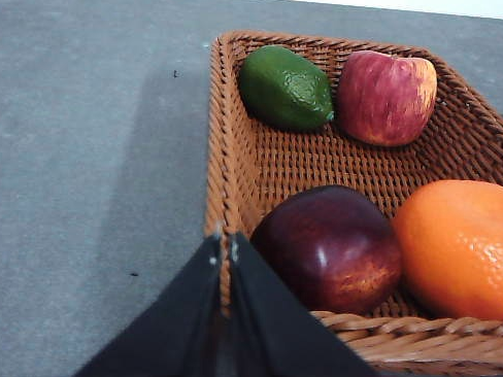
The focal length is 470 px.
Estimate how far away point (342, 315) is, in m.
0.170
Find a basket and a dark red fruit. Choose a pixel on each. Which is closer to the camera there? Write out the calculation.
Basket: at (227, 126), depth ≈ 27.1 cm
Dark red fruit: at (330, 245), depth ≈ 19.8 cm
Depths: 19.8 < 27.1
Closer to the camera: dark red fruit
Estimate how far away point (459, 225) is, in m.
0.214
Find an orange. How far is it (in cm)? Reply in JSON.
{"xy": [469, 249], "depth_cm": 20.6}
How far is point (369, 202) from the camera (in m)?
0.224
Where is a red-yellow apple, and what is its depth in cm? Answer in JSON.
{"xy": [387, 95], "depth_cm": 32.9}
